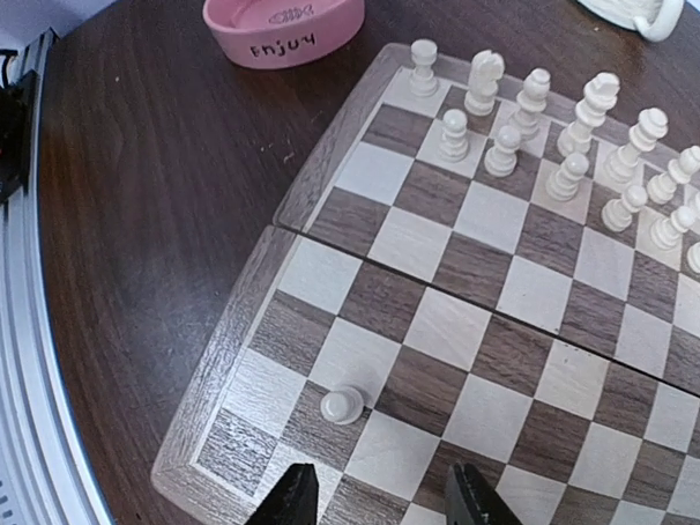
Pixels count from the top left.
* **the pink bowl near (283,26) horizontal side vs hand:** left
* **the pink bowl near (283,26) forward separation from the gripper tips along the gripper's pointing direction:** 19.9 cm
